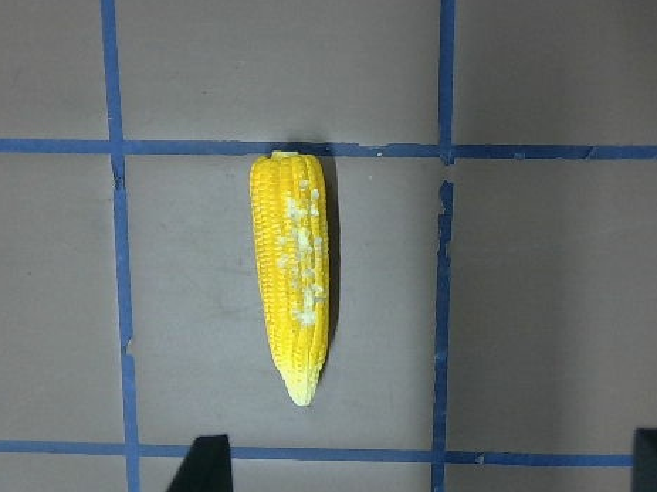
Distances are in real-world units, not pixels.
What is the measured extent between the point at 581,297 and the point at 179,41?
1.136ft

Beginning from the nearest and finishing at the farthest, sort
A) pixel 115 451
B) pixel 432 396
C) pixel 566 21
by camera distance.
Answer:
1. pixel 566 21
2. pixel 432 396
3. pixel 115 451

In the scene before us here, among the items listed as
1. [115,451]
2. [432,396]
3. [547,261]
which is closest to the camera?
[547,261]

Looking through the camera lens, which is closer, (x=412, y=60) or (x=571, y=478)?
(x=412, y=60)

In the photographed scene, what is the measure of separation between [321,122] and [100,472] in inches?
13.05

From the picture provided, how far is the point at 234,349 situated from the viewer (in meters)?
0.517

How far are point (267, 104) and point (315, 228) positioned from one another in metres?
0.100

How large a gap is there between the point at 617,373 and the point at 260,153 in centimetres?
31.6

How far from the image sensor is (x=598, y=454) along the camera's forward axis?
50.7 centimetres

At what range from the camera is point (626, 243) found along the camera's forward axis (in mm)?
469

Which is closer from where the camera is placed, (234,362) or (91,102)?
(91,102)

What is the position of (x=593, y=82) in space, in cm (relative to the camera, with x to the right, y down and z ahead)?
(18.7, -11.5, 44.7)

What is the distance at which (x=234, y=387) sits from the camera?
1.718ft

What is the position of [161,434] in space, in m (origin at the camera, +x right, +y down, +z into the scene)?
(-0.131, 0.148, 0.537)

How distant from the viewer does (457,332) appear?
1.629ft

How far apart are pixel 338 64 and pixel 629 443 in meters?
0.363

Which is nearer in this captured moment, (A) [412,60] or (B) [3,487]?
(A) [412,60]

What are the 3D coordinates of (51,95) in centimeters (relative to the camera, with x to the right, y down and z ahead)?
(-19.9, -10.9, 48.6)

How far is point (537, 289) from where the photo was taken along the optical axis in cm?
48.3

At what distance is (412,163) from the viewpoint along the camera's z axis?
1.549 feet

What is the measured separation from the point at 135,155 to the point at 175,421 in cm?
21.0

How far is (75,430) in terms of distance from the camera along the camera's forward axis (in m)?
0.543

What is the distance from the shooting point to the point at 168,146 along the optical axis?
48.6 cm
